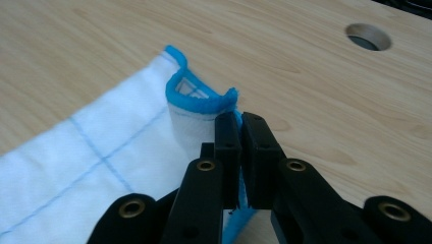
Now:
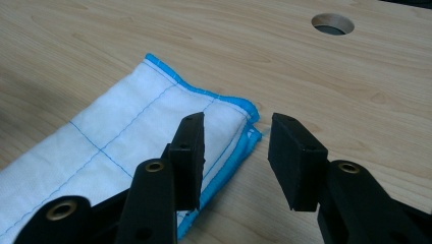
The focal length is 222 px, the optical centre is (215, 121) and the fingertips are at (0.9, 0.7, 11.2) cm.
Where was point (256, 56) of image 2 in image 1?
[283, 64]
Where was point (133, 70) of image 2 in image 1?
[148, 64]
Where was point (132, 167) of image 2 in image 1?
[140, 185]
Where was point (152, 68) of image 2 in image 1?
[171, 64]
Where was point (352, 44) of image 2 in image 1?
[390, 63]
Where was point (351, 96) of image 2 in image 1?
[389, 125]
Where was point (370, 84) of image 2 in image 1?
[410, 114]
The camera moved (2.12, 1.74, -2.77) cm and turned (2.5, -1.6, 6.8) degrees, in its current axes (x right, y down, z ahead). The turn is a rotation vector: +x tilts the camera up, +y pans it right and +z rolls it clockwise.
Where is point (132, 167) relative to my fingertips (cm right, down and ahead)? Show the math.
Match in image 1: (140, 185)
Lens distortion: small
With the camera's turn undone = (140, 185) rotated by (-2.5, 1.6, -6.8) degrees = (154, 203)
Parallax in y = 203 - 167 = 36 px
Pixels from centre = 203 - 121 = 82 px
Depth = (focal length × move down - pixels from centre × move ahead) / parallax = (222 × 1.74 - 82 × (-2.77)) / 36 = (386.28 - (-227.14)) / 36 = 613.42 / 36 = 17.0 cm
Right of the camera = (x - centre x) × depth / focal length = (132 - 215) × 17.0 / 222 = -6.4 cm
Down from the camera = (y - centre y) × depth / focal length = (167 - 121) × 17.0 / 222 = 3.5 cm
Offset = (right, down, depth) - fingertips = (-6.4, 3.5, 17.0) - (0.9, 0.7, 11.2) = (-7.3, 2.8, 5.8) cm
If I closed now, would that point be between the fingertips? no
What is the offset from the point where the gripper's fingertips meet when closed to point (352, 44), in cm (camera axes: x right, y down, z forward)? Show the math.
Match in image 1: (390, 63)
Lens distortion: small
With the camera's turn undone = (390, 63) rotated by (-2.5, 1.6, -6.8) degrees = (390, 51)
Parallax in x = 390 - 352 = 38 px
Pixels from centre = 390 - 215 = 175 px
Depth = (focal length × move right - pixels from centre × move ahead) / parallax = (222 × 2.12 - 175 × (-2.77)) / 38 = (470.64 - (-484.75)) / 38 = 955.39 / 38 = 25.1 cm
Right of the camera ≈ 15.5 cm
Down from the camera ≈ -8.9 cm
Offset = (right, down, depth) - fingertips = (15.5, -8.9, 25.1) - (0.9, 0.7, 11.2) = (14.6, -9.6, 13.9) cm
If I closed now, would that point be between the fingertips? no
